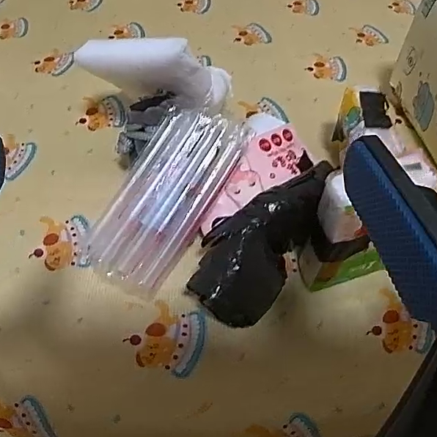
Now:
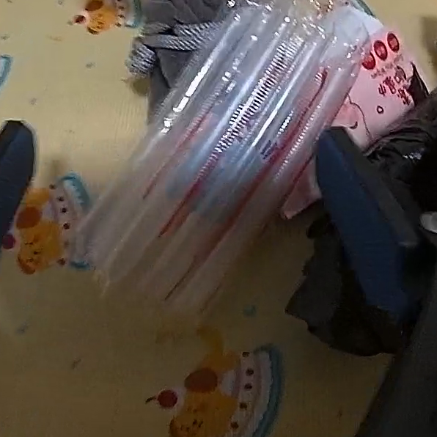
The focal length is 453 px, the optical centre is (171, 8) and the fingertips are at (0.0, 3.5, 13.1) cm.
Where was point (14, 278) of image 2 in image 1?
[42, 274]
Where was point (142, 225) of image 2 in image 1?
[117, 240]
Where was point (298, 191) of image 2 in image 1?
[214, 221]
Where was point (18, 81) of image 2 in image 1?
[42, 159]
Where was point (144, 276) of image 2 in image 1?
[117, 269]
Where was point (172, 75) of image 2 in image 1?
[141, 155]
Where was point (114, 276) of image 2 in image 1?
[102, 270]
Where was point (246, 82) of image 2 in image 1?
[180, 157]
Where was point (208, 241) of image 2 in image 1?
[158, 242]
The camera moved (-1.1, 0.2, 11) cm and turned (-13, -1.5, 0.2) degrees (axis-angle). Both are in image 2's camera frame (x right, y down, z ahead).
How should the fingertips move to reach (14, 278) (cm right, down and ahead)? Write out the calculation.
Match in image 1: (42, 274)
Lens distortion: too large to triangulate
Estimated depth ≈ 12.5 cm
Right of the camera ≈ -5.3 cm
Down from the camera ≈ 9.0 cm
Offset = (right, down, depth) - fingertips = (-5.3, 9.0, 12.5) - (0.0, 3.5, 13.1) = (-5.3, 5.5, -0.6) cm
Would closing now pinch that exact spot? no
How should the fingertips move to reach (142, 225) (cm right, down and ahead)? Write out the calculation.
Match in image 1: (117, 240)
Lens distortion: too large to triangulate
Estimated depth ≈ 11.6 cm
Right of the camera ≈ -0.8 cm
Down from the camera ≈ 6.0 cm
Offset = (right, down, depth) - fingertips = (-0.8, 6.0, 11.6) - (0.0, 3.5, 13.1) = (-0.8, 2.5, -1.5) cm
Would closing now pinch that exact spot? no
